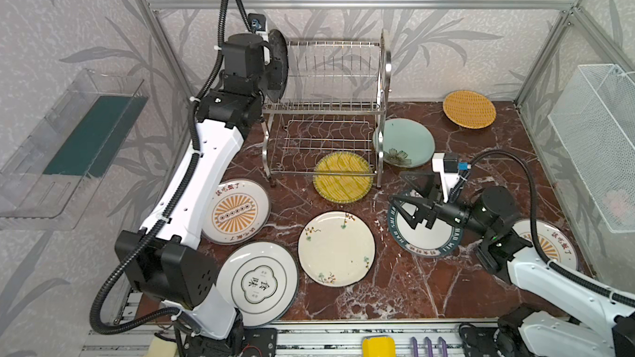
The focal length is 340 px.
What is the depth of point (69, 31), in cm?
72.7
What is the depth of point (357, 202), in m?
0.99
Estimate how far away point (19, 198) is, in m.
0.61
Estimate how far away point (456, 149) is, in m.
1.12
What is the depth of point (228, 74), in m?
0.56
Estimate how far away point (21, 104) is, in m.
0.62
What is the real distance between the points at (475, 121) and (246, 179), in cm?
78.0
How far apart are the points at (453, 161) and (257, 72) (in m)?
0.39
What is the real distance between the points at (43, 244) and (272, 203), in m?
0.50
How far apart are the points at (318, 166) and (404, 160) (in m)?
0.27
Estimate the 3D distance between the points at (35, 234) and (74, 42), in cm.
39.8
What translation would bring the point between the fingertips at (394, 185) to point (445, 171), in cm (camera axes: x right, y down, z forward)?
8.6, -3.8, -7.2
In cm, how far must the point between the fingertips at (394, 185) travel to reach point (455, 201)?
12.7
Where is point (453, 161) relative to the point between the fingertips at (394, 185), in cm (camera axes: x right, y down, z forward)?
9.9, -5.8, -8.4
